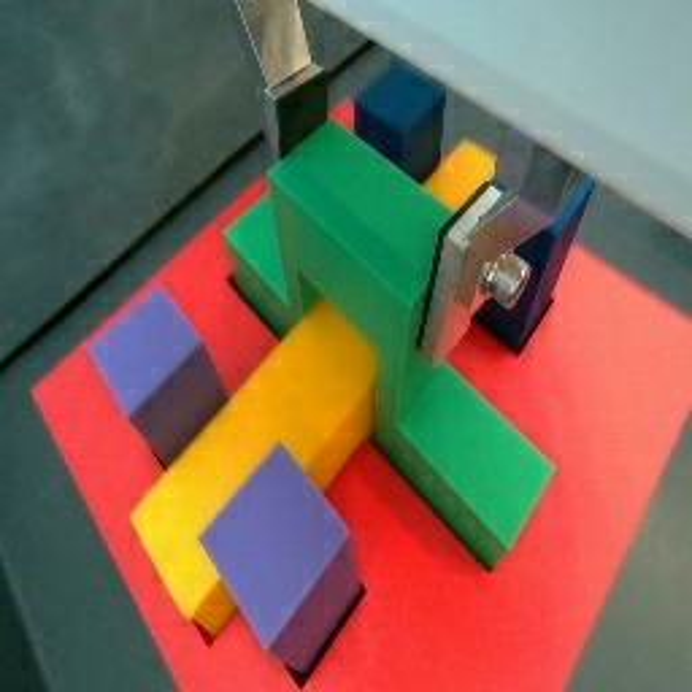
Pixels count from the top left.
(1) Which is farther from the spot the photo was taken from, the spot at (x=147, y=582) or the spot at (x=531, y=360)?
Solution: The spot at (x=531, y=360).
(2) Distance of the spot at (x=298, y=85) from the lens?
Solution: 0.137 m.
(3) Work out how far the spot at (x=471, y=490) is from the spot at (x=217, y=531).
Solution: 0.089 m.
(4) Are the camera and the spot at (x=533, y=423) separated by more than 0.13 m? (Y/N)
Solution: Y.
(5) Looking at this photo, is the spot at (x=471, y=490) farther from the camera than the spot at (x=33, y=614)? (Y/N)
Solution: N.
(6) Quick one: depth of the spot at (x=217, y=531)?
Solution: 0.115 m.
